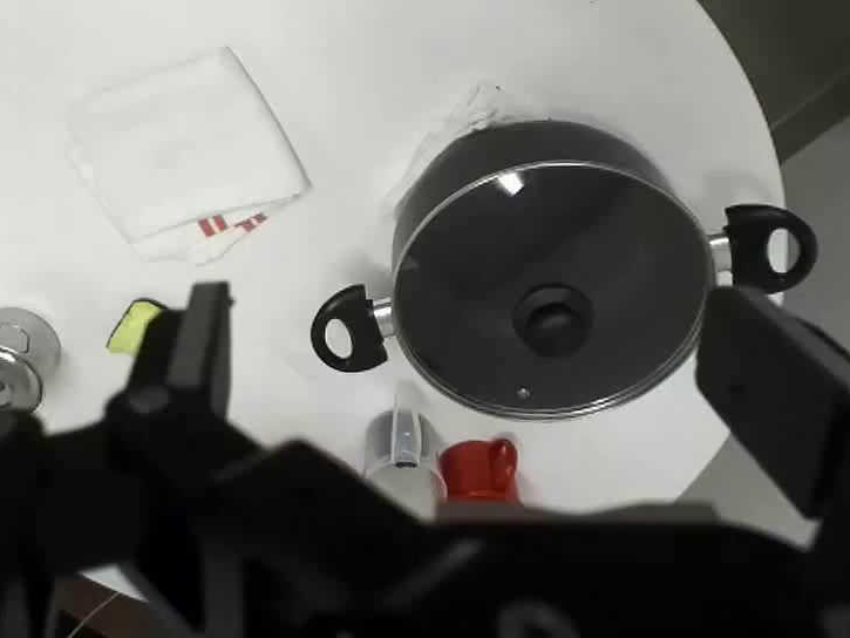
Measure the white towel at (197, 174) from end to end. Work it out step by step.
True size ~ 17.6 cm
Edges: (132, 77), (240, 238)
Size in the image = sqrt((240 - 132)**2 + (238 - 77)**2) = 194 px
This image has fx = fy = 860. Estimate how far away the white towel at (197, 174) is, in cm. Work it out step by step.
Depth = focal length * true size / size in the image = 860 * 17.6 / 194 = 78.0 cm
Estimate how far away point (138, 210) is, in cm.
79.8
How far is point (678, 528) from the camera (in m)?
0.097
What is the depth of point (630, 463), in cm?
90.4
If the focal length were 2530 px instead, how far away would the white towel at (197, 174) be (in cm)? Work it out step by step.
Depth = focal length * true size / size in the image = 2530 * 17.6 / 194 = 229.5 cm
